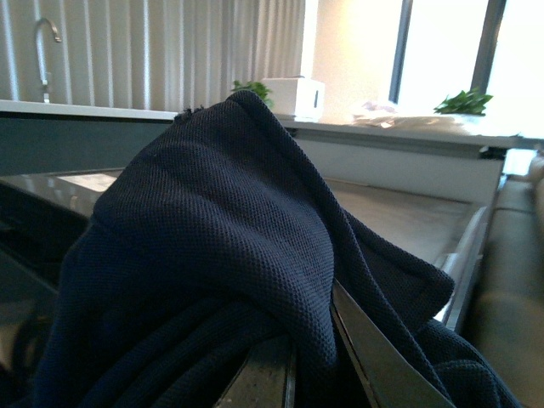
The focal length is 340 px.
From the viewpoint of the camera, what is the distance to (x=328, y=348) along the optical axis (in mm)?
70

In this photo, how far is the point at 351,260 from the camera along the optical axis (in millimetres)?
104

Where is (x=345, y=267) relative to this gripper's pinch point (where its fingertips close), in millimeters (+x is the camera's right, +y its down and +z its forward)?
(15, -4, 4)

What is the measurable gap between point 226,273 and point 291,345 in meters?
0.020

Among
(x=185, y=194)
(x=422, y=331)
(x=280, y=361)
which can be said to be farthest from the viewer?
(x=422, y=331)

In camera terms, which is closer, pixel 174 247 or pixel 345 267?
pixel 174 247

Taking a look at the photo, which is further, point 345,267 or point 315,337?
point 345,267

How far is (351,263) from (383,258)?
2.7 centimetres

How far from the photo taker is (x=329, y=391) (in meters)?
0.070

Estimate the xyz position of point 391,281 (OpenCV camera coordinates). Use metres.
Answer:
(0.042, 0.026, 0.118)

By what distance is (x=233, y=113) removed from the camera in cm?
10.7

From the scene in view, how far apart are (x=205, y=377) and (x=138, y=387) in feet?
0.069

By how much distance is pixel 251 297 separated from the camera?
2.89 inches

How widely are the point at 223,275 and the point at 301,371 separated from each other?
25mm

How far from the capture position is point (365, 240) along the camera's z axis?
0.126m

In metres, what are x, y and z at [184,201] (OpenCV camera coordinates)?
(-0.021, -0.002, 0.082)

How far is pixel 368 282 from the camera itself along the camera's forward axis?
0.100 metres

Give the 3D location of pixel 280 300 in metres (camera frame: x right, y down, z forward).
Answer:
(0.002, 0.019, 0.070)

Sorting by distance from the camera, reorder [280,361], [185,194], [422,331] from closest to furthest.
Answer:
[280,361], [185,194], [422,331]

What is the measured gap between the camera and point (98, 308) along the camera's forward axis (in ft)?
0.304

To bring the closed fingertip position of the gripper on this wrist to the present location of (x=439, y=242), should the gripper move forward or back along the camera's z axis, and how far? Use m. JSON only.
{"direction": "forward", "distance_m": 0.311}

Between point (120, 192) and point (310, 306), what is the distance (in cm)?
5.7

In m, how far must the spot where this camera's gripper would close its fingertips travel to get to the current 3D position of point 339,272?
0.013

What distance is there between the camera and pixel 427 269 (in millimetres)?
116

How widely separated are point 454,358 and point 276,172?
84 mm

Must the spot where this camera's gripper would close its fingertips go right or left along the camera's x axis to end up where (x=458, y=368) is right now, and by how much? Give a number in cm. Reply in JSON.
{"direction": "right", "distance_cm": 4.8}

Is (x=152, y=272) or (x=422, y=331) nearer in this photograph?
(x=152, y=272)
